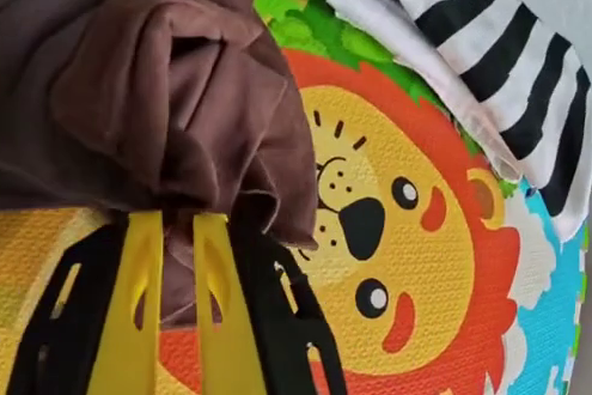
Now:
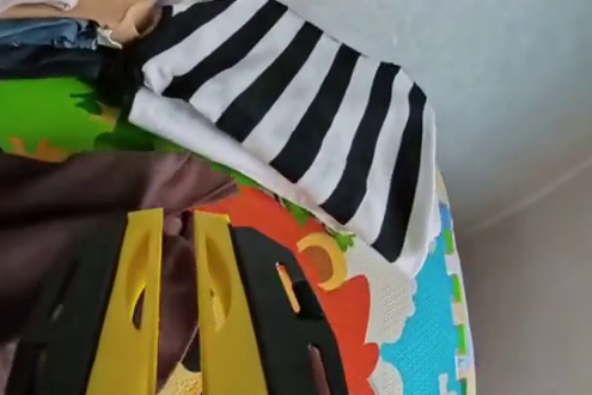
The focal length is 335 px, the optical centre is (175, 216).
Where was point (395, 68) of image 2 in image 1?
[567, 44]
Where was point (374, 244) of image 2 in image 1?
[542, 190]
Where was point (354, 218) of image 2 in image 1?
[530, 156]
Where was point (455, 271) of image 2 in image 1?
[583, 270]
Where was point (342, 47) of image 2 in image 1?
[522, 5]
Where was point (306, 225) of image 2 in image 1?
[475, 158]
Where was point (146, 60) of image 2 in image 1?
out of view
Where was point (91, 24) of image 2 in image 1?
out of view
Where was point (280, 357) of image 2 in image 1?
on the gripper
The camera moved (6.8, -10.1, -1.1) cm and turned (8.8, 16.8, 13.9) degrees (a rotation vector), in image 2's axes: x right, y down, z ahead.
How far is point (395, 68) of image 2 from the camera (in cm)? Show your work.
In image 1: (567, 44)
Lens distortion: too large to triangulate
Estimated depth ≈ 49.3 cm
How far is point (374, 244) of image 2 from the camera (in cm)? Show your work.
In image 1: (542, 190)
Lens distortion: too large to triangulate
Estimated depth ≈ 34.7 cm
